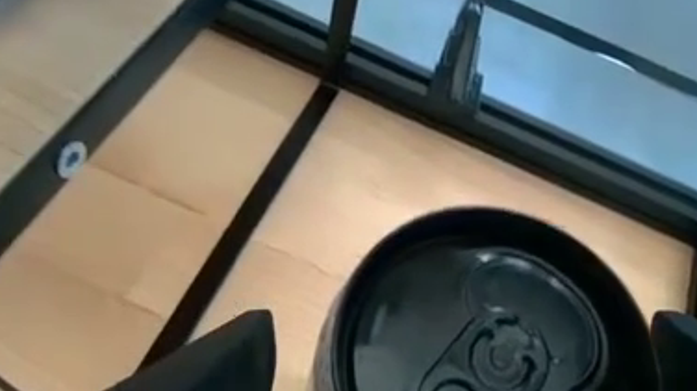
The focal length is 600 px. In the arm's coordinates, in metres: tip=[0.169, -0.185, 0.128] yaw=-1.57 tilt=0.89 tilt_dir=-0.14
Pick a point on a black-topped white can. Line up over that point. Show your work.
Black-topped white can: pixel (497, 364)
Going straight down, the gripper lands at: (468, 334)
Error right in the image ≈ 0.002 m
Error up in the image ≈ -0.008 m
Image right, in the arm's axes = (cos(yaw), sin(yaw)) = (cos(-1.57), sin(-1.57)) = (0.001, -1.000)
Image up, in the arm's axes = (-sin(yaw), cos(yaw)) = (1.000, 0.001)
Move = error right × image right + error up × image up = 0.002 × (0.001, -1.000) + (-0.008) × (1.000, 0.001) = (-0.008, -0.002) m
Target = tip + move = (0.169, -0.185) + (-0.008, -0.002) = (0.161, -0.187) m
Length of the move = √((-0.008)² + (-0.002)²) = 0.008 m
Lined up to begin with (within 0.02 m)? 0.008 < 0.02, so yes
